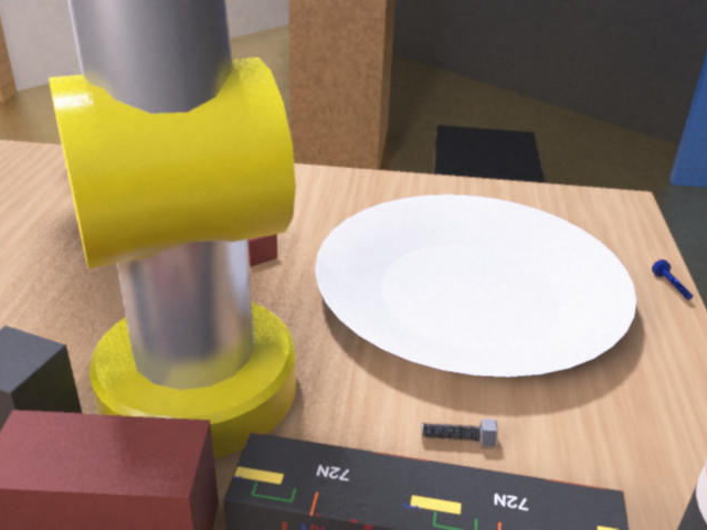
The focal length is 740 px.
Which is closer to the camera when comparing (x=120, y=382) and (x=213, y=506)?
(x=213, y=506)

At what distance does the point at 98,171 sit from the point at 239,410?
0.513 ft

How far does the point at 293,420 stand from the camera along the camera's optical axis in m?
0.45

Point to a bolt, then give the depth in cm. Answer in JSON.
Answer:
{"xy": [665, 272], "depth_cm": 58.3}

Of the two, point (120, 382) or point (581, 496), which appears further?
point (120, 382)

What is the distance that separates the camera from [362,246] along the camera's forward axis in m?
0.59

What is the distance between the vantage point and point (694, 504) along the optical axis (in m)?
0.36

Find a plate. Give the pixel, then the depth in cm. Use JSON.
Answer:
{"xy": [475, 285], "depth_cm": 56.9}

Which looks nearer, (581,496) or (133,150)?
(133,150)

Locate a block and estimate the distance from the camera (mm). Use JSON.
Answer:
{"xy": [11, 382], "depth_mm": 378}

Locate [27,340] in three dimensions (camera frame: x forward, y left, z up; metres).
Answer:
(0.405, 0.178, -0.041)

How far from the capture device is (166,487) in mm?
329

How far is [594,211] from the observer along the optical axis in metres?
0.68

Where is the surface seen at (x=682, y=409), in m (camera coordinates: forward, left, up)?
(0.469, -0.208, -0.091)

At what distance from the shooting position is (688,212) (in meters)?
2.66

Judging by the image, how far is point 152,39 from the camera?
324 millimetres

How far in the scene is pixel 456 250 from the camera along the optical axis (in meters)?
0.61

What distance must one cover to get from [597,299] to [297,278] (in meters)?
0.22

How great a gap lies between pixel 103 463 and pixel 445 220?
373 mm

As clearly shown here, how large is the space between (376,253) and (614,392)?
0.21 m
